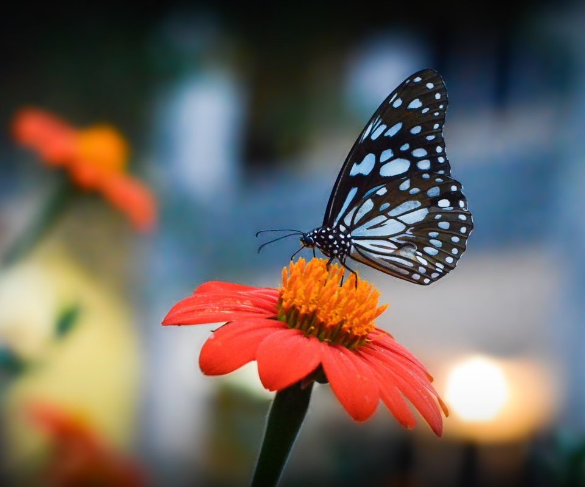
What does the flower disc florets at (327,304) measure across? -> 2.3 cm.
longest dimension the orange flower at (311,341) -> 6.1 cm.
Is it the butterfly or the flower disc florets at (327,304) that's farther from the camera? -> The butterfly.
